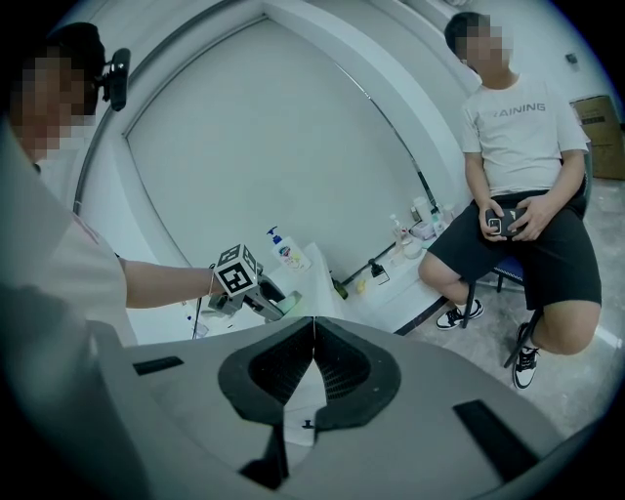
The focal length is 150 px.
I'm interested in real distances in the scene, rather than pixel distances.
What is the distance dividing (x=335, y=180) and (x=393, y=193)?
356 mm

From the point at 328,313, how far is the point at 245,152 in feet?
2.888

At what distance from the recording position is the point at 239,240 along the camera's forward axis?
80.2 cm

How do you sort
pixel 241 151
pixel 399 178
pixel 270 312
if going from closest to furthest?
pixel 270 312 → pixel 241 151 → pixel 399 178

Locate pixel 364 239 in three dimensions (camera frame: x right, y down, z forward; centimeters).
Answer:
(29.7, -4.3, 83.9)

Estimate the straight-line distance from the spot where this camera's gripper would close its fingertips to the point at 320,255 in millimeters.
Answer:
431

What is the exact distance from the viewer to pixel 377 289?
2.344ft

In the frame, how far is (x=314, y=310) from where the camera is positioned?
278 millimetres

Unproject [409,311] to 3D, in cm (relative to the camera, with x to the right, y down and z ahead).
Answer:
(55.1, 37.0, 72.7)

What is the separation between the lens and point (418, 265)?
2.171 ft

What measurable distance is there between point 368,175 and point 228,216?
832 millimetres

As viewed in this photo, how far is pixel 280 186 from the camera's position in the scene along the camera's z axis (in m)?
0.748

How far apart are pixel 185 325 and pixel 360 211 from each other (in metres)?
1.215

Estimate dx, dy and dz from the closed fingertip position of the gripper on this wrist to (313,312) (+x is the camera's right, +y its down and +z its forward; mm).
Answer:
(7, 76, 167)

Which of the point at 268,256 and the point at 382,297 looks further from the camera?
the point at 268,256

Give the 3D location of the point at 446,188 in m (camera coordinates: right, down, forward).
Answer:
(0.760, -0.333, 0.645)

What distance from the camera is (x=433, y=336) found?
25.42 inches

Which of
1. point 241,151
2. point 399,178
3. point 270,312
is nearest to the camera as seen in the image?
point 270,312

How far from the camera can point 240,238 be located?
31.49 inches

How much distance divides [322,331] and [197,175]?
3.443 ft

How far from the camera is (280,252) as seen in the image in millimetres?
521

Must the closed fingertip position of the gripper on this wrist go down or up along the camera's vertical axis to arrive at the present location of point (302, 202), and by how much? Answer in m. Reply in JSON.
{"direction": "up", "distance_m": 0.293}

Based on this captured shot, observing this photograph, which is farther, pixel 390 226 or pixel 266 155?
pixel 390 226

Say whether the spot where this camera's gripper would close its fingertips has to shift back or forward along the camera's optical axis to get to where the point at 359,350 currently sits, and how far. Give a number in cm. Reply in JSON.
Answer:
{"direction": "back", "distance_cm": 4.6}

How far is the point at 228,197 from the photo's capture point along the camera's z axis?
2.437 feet

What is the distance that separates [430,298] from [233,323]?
1.050m
